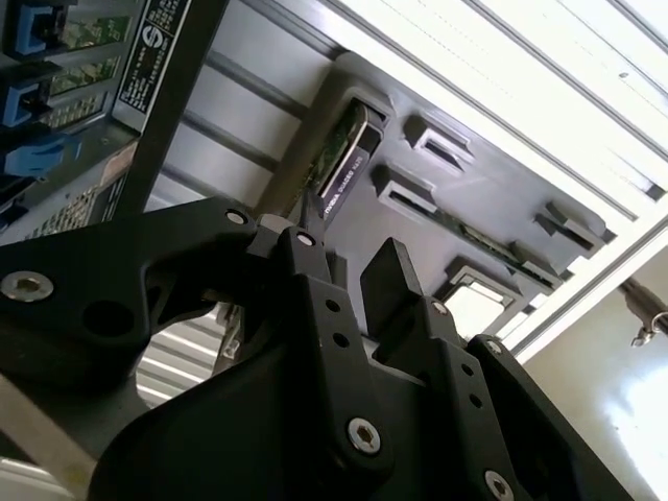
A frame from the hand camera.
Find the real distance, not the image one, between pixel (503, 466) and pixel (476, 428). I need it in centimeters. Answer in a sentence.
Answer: The direct distance between pixel (503, 466) and pixel (476, 428) works out to 0.7 centimeters.
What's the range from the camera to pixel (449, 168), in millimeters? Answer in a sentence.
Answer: Relative to the camera, pixel (449, 168) sits at a depth of 239 millimeters.
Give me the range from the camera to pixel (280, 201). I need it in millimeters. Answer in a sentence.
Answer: The distance between the lens and pixel (280, 201) is 270 millimeters.
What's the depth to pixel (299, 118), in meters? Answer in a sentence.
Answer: Pixel (299, 118) appears at a camera distance of 0.252 meters.
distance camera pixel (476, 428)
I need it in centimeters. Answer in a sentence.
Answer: The z-distance from the camera to pixel (476, 428) is 7.6 centimeters.
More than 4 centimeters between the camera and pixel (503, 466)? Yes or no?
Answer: Yes
